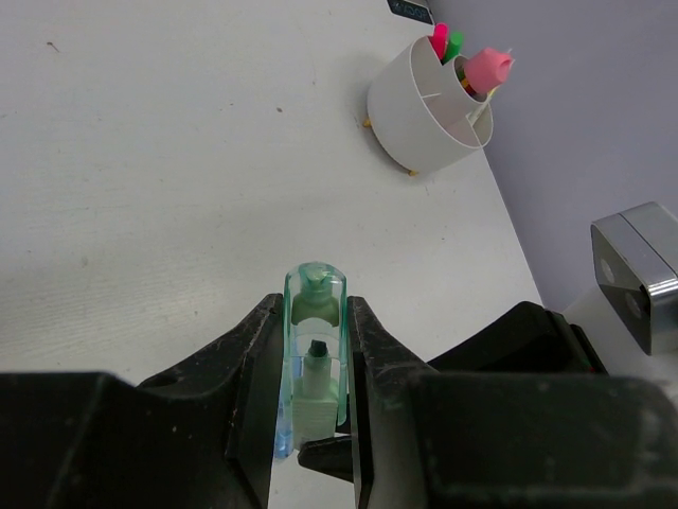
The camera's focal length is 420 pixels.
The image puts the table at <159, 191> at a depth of 34.7 cm.
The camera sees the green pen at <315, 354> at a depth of 15.3 cm.
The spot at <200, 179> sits 37.2 cm from the camera.
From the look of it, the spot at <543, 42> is 64.5 cm from the camera.
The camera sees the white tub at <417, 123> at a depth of 46.2 cm.
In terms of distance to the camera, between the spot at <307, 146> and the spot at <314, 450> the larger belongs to the spot at <307, 146>.
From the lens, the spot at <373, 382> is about 7.4 cm away.
